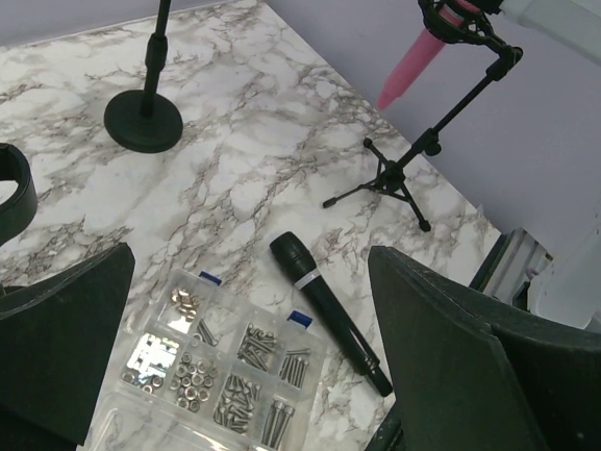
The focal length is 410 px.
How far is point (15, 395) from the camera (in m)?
0.081
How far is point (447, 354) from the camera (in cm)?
8.5
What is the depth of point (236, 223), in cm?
56.3
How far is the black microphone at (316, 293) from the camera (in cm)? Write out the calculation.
Actual size ≈ 23.4 cm
Edges: (279, 236), (385, 396)
Size in the image = √((385 − 279)² + (396 − 236)²) = 192 px
Depth = focal length × actual size ÷ size in the image = 410 × 23.4 ÷ 192 = 50.0 cm
